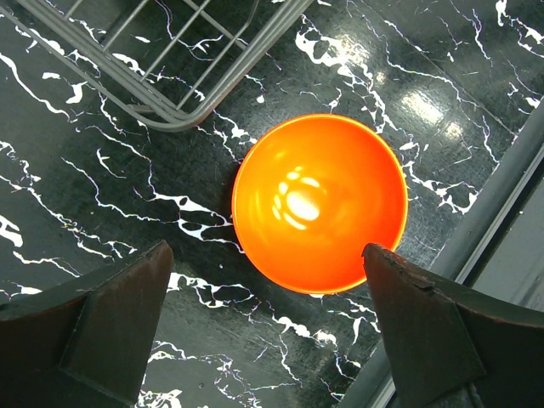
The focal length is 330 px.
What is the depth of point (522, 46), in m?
0.281
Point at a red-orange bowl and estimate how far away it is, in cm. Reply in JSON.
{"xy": [320, 204], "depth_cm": 23.9}
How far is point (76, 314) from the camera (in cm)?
6.8
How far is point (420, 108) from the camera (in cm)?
27.1
